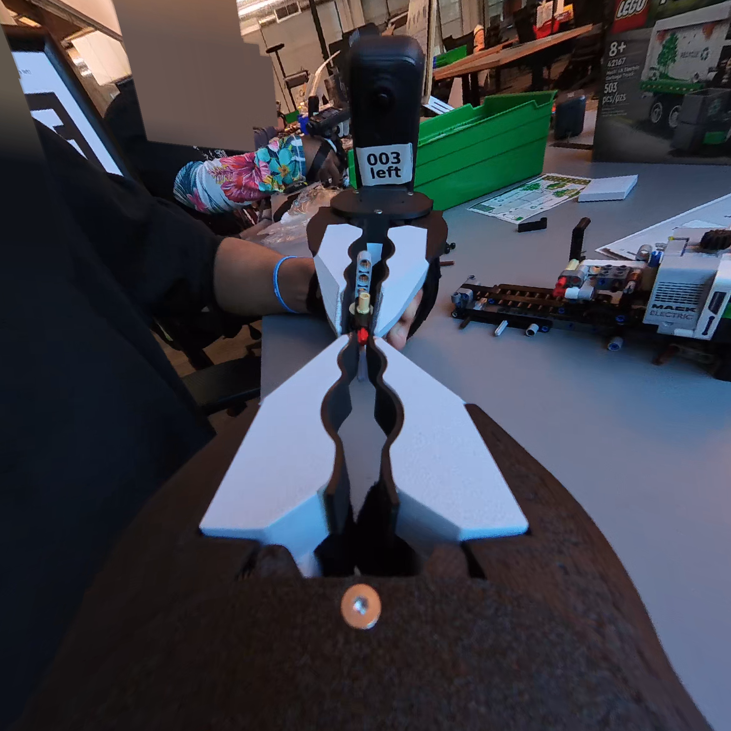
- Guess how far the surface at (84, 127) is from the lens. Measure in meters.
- Close to 0.536 m.
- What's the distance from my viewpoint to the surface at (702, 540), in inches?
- 5.7 in or so.
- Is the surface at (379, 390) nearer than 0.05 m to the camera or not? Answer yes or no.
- no
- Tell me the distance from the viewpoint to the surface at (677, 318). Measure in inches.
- 7.6 in from the camera.
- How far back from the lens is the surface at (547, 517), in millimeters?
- 65 mm from the camera.
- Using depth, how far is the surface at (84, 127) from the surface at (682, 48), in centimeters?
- Best guess: 80.2 cm.
